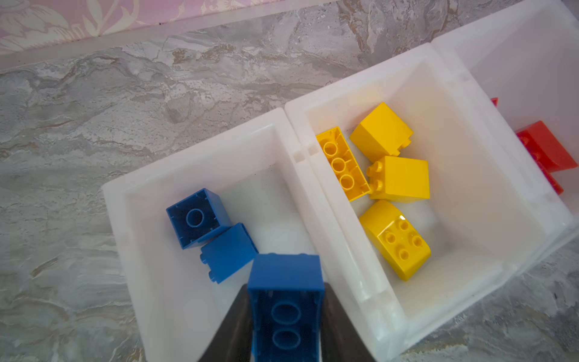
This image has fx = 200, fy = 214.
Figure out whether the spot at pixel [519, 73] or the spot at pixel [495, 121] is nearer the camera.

the spot at pixel [495, 121]

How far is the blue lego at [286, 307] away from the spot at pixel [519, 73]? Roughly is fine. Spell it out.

eleven inches

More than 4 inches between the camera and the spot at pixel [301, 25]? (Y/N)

Y

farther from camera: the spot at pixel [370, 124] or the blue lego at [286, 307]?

the spot at pixel [370, 124]

